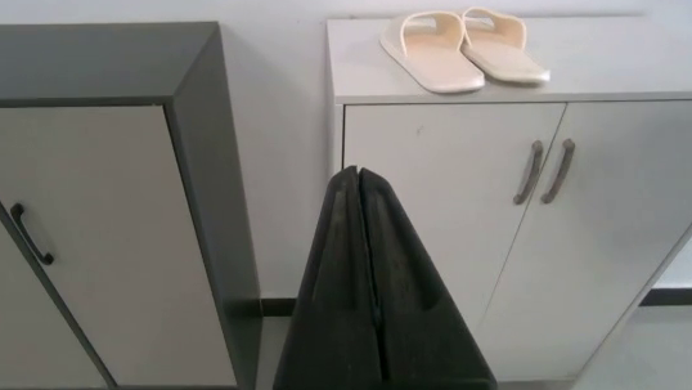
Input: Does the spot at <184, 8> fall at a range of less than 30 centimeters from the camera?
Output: no
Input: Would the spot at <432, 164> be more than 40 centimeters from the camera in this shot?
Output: yes
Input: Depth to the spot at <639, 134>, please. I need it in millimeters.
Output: 596
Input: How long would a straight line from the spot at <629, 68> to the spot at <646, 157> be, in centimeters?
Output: 12.9
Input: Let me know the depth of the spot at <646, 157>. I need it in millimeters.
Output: 621
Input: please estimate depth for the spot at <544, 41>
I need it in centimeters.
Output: 68.0
